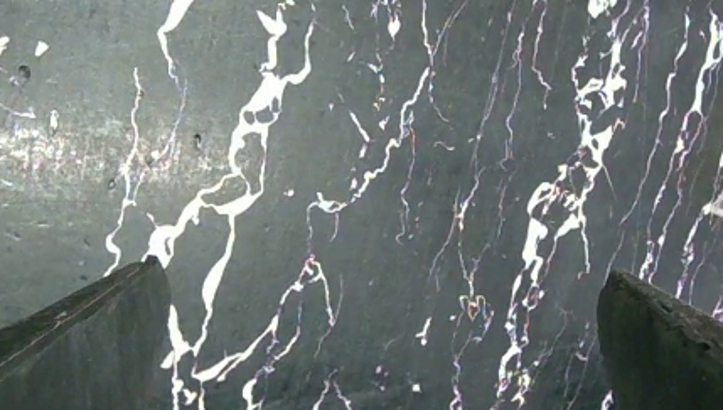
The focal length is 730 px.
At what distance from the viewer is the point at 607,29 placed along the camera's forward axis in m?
0.387

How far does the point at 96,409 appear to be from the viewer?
0.379 ft

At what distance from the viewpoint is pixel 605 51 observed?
1.287ft

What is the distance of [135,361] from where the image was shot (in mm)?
133

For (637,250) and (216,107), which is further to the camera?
(637,250)

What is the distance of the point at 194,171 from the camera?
274 millimetres

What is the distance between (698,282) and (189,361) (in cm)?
42.0

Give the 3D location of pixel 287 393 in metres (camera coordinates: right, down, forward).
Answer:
(-0.034, 0.087, 0.342)

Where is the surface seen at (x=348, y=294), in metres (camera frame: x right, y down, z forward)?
(-0.006, 0.041, 0.343)

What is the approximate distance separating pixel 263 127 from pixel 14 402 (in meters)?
0.202

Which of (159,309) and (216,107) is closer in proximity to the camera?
(159,309)

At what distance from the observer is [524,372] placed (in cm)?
45.6

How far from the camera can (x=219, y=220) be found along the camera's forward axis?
28.9 cm

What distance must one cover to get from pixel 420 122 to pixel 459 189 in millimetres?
48

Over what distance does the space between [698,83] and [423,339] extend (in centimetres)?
24.9

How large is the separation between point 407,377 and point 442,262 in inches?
2.60

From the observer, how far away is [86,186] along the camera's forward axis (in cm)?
25.3

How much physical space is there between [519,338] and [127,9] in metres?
0.302

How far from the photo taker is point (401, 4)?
30.3 cm

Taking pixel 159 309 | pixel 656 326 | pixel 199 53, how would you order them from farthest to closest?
pixel 199 53, pixel 159 309, pixel 656 326

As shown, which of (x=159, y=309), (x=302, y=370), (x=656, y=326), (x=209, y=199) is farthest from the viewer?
(x=302, y=370)

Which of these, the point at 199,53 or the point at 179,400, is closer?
the point at 199,53

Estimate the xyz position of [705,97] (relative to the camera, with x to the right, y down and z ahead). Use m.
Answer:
(0.228, -0.072, 0.471)
